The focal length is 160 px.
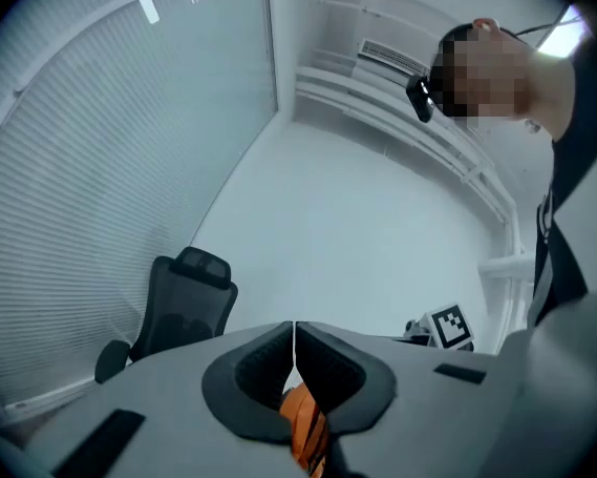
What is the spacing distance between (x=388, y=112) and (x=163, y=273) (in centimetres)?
226.5

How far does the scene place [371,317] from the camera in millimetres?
1100

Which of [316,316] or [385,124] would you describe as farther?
[385,124]

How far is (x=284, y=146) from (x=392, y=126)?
1148mm

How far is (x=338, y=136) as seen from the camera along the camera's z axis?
157.2 centimetres

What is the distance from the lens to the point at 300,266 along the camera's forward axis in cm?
112.7

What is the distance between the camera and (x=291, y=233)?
1183 mm

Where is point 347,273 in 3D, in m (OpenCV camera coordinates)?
(0.377, 0.263, 1.166)

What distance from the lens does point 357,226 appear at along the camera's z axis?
1.290m

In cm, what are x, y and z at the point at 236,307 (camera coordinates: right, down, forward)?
(-41.8, 46.3, 97.5)

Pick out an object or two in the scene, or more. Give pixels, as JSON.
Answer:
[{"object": "bag", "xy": [302, 431]}]

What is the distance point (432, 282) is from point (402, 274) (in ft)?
1.341

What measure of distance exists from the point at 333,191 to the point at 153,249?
135.9 centimetres

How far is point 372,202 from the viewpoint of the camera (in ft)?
4.536

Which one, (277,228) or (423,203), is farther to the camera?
(423,203)

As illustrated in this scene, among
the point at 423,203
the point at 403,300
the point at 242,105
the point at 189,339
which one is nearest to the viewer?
the point at 189,339

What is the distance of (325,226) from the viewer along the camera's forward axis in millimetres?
1245

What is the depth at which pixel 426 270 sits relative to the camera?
1273 mm
